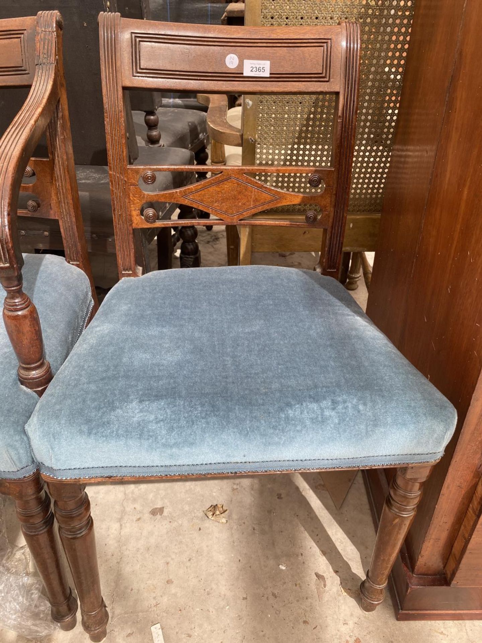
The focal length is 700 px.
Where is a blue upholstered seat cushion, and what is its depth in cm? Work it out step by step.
Position in the image: (233, 381)
Endpoints: (49, 387), (425, 381)
Apparent size = √((425 - 49)² + (387 - 381)²) = 376 px
True size ≈ 44.4 cm
Depth = focal length · true size / apparent size = 700 · 44.4 / 376 = 82.7 cm
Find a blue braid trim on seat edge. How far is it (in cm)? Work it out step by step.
Position in the image: (235, 467)
Endpoints: (46, 474), (441, 454)
Apparent size = √((441 - 46)² + (474 - 454)²) = 396 px
True size ≈ 46.6 cm
Depth = focal length · true size / apparent size = 700 · 46.6 / 396 = 82.4 cm
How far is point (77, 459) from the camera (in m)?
0.792
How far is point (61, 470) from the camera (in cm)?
80.2
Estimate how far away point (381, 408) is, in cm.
80.7
